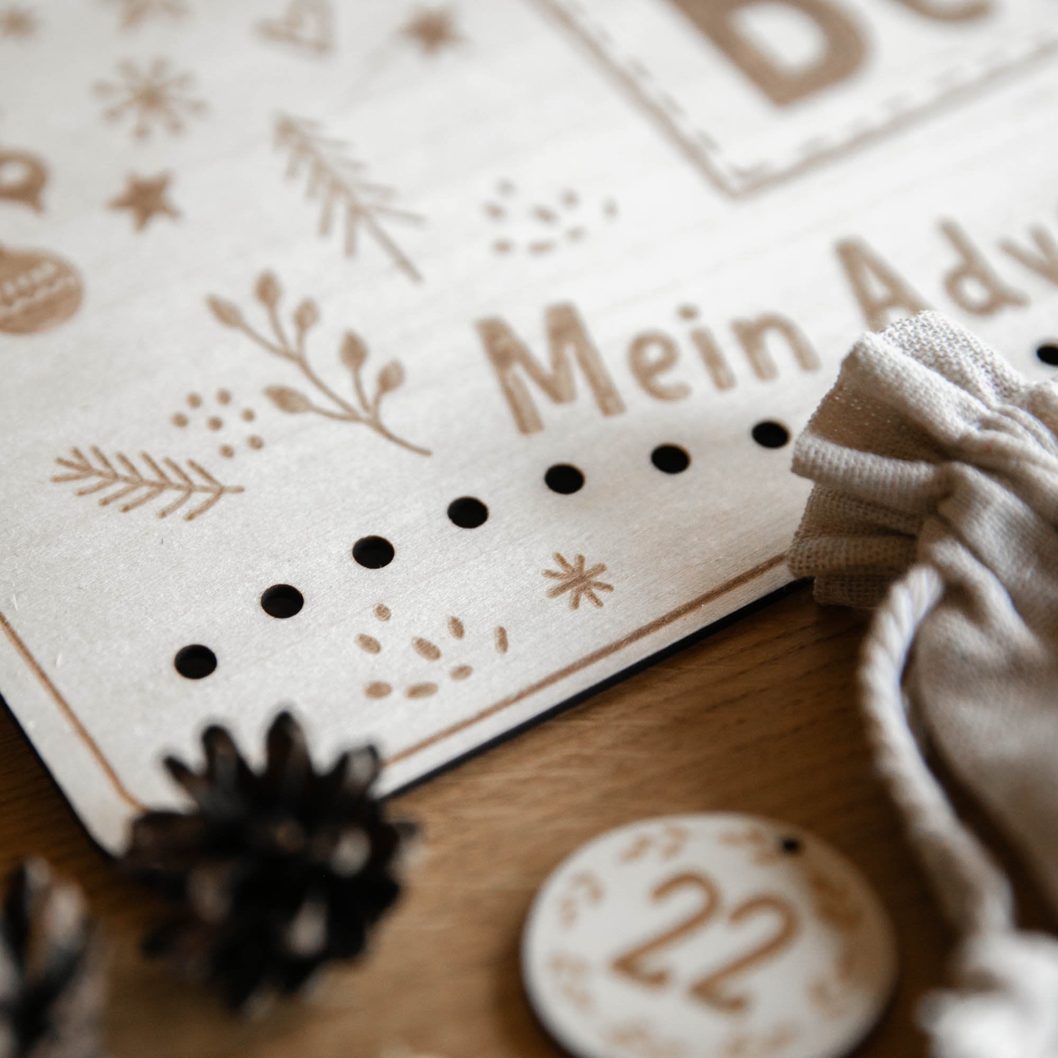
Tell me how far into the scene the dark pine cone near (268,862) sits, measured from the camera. About 8.7 in.
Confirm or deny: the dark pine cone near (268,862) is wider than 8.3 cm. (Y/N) N.
